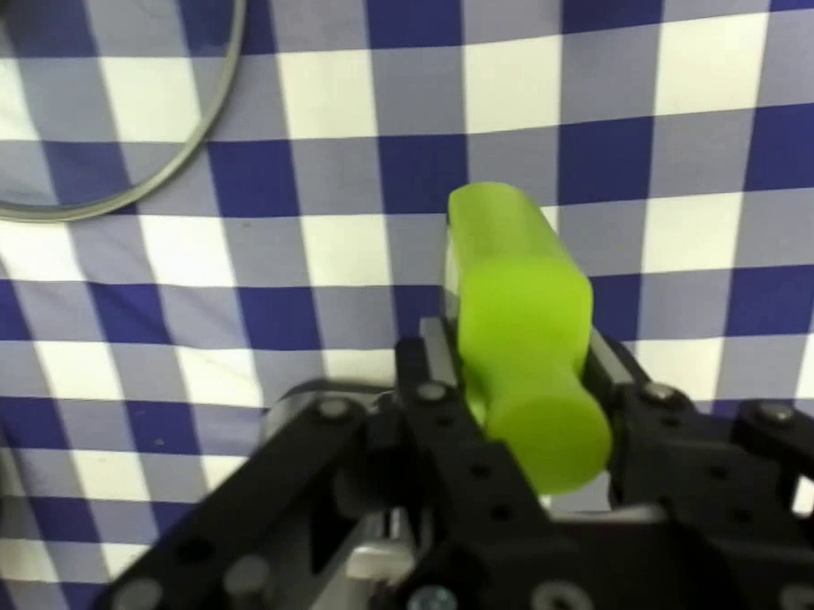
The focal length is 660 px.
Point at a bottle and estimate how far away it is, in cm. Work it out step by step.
Pixel: (524, 314)
Opposite edges: (457, 348), (591, 328)
Size in pixels = √((591 - 457)² + (348 - 328)²) = 135 px
Physical size ≈ 3.1 cm
Depth = focal length × physical size / size in pixels = 660 × 3.1 / 135 = 15.2 cm
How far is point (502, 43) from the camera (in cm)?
30.6
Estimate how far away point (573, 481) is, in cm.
13.6
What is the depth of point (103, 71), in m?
0.327
